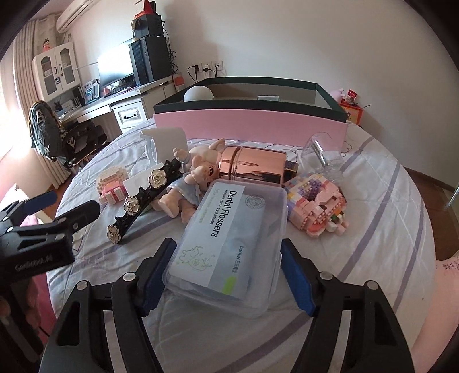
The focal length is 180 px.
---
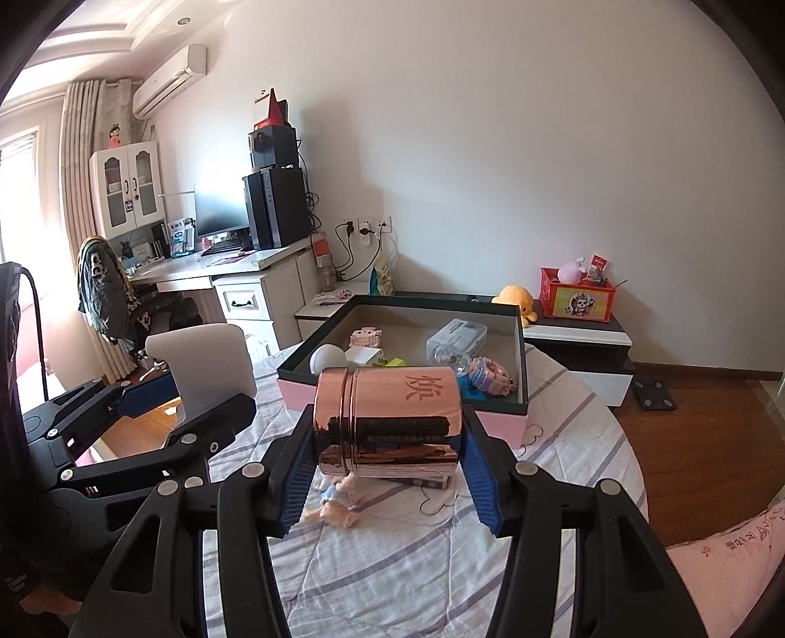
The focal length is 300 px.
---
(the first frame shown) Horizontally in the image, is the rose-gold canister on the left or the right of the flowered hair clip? right
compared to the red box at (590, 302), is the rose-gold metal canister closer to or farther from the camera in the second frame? closer
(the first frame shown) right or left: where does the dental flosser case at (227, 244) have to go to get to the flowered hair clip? left
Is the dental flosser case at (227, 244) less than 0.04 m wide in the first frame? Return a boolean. false
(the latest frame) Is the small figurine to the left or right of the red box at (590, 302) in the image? left
